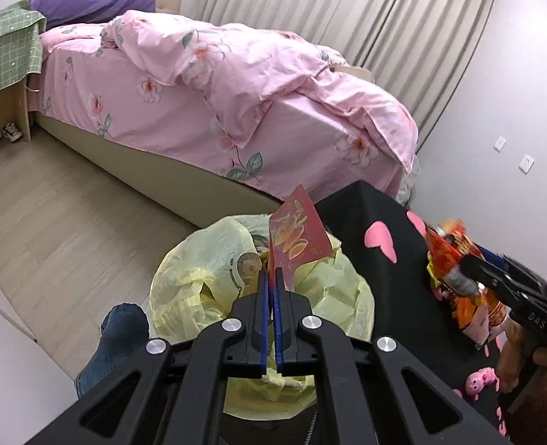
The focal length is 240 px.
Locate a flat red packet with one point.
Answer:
(300,236)

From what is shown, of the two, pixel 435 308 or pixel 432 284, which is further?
pixel 432 284

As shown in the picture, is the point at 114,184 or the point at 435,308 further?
the point at 114,184

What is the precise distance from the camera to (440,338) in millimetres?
256

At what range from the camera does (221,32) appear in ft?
1.452

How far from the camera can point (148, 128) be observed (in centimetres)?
64.4

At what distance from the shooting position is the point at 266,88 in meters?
0.481

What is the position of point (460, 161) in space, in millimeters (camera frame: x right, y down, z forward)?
(1341, -427, 1278)

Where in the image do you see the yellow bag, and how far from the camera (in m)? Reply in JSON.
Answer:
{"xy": [207, 267], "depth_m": 0.206}

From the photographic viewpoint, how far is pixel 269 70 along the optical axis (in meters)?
0.481

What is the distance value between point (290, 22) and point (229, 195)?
2077mm

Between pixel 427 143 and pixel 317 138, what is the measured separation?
201.3cm

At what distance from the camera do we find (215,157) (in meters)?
0.642

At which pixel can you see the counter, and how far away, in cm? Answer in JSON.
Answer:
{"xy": [358, 212], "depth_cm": 42.2}

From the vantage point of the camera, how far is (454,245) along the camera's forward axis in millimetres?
166

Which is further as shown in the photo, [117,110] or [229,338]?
[117,110]

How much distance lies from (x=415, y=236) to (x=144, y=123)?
811 mm

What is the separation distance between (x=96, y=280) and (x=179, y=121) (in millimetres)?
557

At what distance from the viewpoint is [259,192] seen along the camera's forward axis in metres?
0.678

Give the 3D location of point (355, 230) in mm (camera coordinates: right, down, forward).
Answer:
(142, 15, 400)
